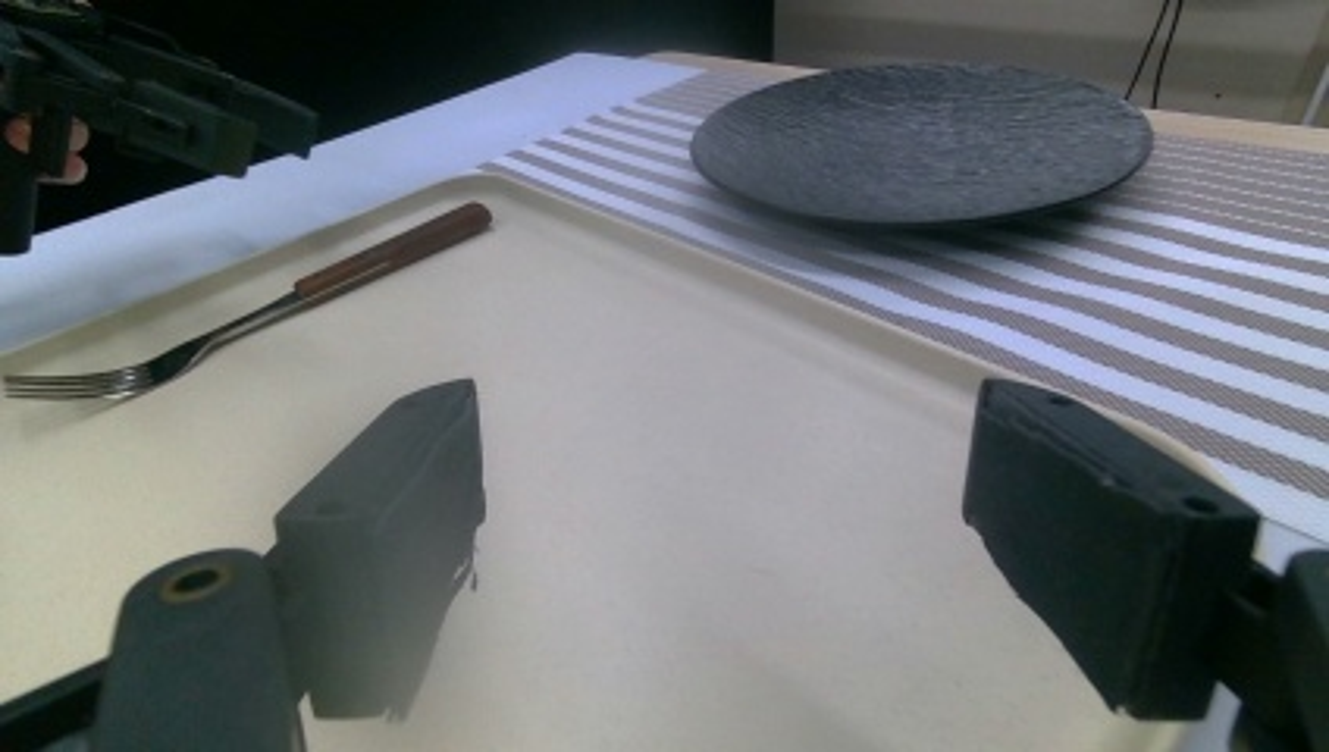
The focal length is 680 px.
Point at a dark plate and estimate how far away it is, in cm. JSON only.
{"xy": [910, 145], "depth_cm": 34.8}
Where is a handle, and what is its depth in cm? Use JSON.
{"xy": [462, 224], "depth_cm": 33.5}
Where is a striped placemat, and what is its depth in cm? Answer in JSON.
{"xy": [1142, 299], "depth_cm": 23.6}
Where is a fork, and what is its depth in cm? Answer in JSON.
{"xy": [123, 383], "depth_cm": 26.7}
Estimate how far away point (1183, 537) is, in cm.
6.4
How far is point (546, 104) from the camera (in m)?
0.513
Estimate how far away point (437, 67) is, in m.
0.792
